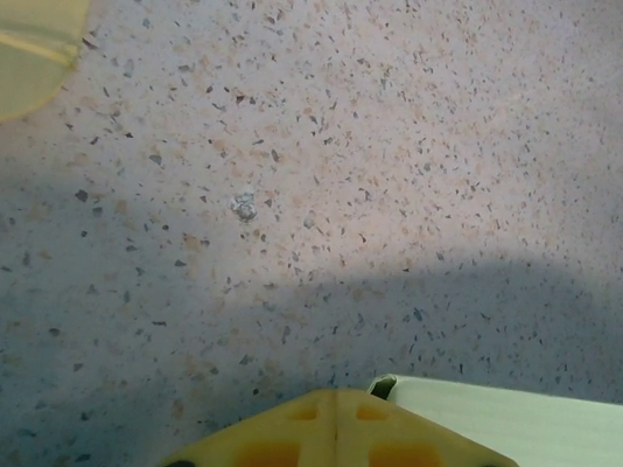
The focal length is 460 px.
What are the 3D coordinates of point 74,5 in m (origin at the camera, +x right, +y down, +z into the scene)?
(-0.055, -0.053, 0.109)

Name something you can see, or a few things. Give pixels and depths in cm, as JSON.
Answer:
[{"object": "green sheet", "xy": [564, 455], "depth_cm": 12.3}]

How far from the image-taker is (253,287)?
0.123 meters

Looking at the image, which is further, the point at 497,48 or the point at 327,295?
the point at 497,48

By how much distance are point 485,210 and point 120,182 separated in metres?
0.148

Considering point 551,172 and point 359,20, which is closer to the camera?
point 359,20

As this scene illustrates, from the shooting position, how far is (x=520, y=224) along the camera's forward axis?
210mm

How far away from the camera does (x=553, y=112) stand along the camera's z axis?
0.834 ft

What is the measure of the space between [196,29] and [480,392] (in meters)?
0.125

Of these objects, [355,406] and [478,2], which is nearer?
[355,406]

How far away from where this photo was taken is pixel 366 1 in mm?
175

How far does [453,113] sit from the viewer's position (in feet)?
0.637

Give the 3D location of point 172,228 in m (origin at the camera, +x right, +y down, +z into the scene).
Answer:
(-0.034, -0.001, 0.113)

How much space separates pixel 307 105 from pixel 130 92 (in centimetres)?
5.5

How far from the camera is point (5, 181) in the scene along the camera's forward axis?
0.313 ft

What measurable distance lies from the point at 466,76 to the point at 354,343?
138mm

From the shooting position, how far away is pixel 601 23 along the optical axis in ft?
1.088

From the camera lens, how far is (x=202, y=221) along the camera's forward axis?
0.388ft
